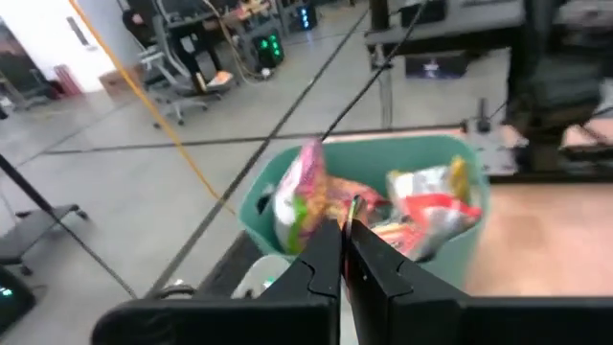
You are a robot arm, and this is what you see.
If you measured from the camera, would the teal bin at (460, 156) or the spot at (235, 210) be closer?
The teal bin at (460, 156) is closer to the camera.
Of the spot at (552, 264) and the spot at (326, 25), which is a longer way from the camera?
The spot at (326, 25), it's more distant.
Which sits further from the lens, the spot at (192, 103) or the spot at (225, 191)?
The spot at (192, 103).
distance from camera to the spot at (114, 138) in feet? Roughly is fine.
The camera is 12 feet from the spot at (114, 138).
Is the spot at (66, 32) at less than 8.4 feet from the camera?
no
